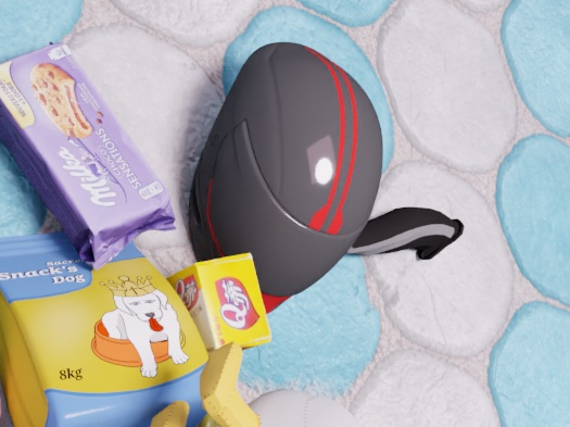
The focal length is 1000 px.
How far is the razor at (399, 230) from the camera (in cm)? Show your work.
Edge pixels: (362, 229), (459, 236)
Physical span across the line of sight ≈ 10.6 cm
Span in the image = √((459 − 362)² + (236 − 229)²) = 97 px
Depth = focal length × physical span ÷ span in the image = 1000 × 10.6 ÷ 97 = 109.3 cm
